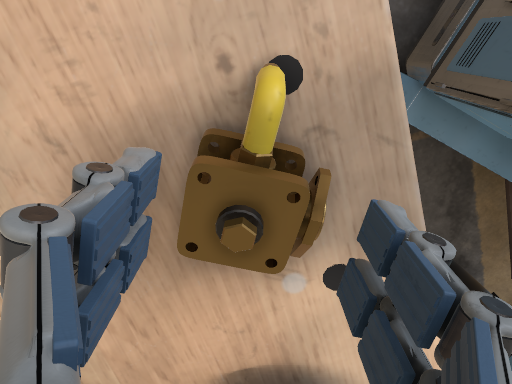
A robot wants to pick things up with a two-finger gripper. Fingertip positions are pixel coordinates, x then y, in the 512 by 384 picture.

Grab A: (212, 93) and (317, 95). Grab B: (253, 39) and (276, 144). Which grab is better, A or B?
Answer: A

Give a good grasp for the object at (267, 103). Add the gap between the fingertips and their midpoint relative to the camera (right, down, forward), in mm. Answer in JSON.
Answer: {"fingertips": [[171, 150], [328, 185]], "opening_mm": 75, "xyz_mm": [-2, -11, 181]}

